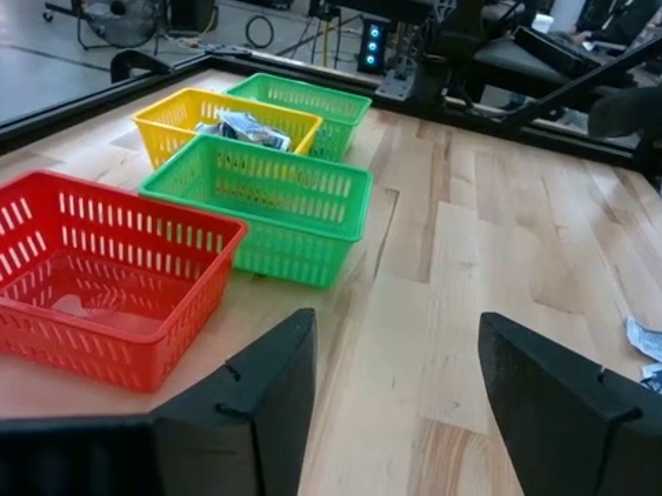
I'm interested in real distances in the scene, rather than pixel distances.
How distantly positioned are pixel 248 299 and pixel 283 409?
0.263m

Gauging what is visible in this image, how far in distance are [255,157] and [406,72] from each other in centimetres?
44.9

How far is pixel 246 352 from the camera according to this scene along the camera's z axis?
83mm

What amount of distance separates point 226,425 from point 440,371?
264mm

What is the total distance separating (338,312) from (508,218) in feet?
0.844

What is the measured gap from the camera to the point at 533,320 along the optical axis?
0.354m

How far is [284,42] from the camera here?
334.4 cm

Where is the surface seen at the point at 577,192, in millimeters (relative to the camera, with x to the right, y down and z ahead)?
(328, -74, 571)

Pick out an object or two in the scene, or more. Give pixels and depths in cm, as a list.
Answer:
- red bin (71,277): 33.0 cm

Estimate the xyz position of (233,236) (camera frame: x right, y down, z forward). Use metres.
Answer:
(-0.064, -0.008, 0.303)

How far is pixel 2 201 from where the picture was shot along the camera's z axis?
29.9 centimetres

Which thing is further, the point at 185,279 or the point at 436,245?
the point at 436,245

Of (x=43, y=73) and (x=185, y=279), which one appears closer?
(x=185, y=279)

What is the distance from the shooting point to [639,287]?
0.410m

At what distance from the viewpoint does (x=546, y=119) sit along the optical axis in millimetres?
731

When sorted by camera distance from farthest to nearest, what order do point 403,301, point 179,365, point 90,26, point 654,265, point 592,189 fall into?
point 90,26 > point 592,189 > point 654,265 > point 403,301 > point 179,365

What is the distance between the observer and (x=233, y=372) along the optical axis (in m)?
0.074

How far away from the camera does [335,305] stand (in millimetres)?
339
